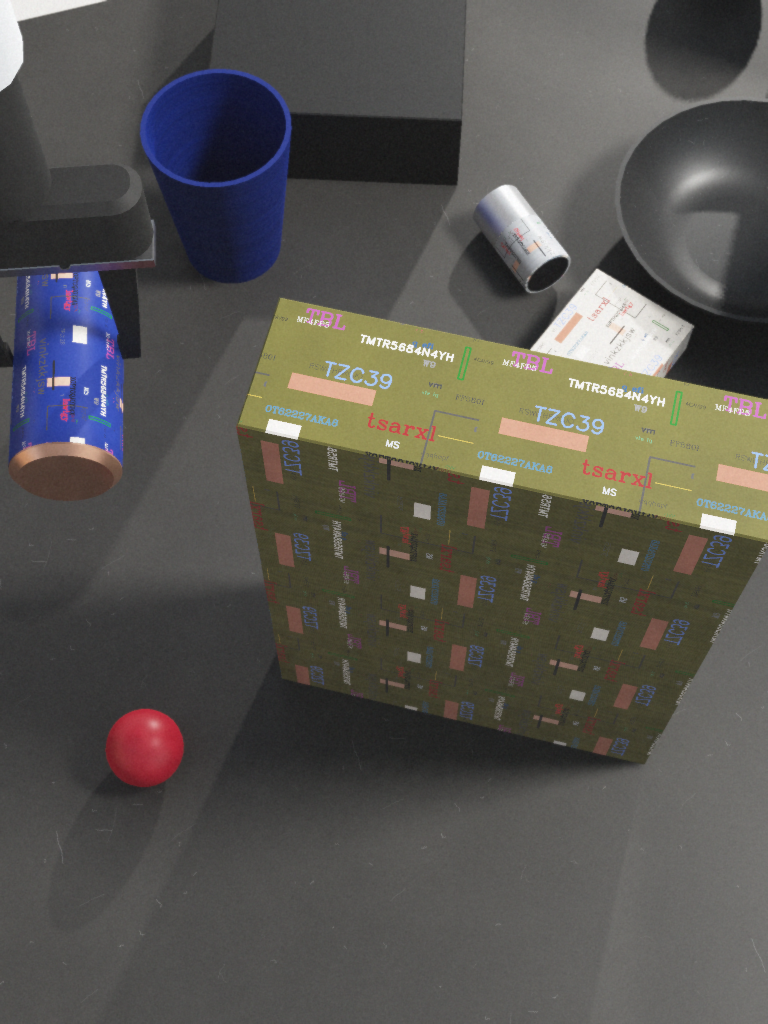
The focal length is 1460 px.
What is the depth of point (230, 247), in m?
0.866
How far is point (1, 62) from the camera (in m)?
0.524
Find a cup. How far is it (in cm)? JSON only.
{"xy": [215, 148], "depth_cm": 88.7}
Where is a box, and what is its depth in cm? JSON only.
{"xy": [357, 82], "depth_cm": 89.8}
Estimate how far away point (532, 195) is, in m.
0.938
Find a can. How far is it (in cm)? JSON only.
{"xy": [65, 388], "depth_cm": 68.5}
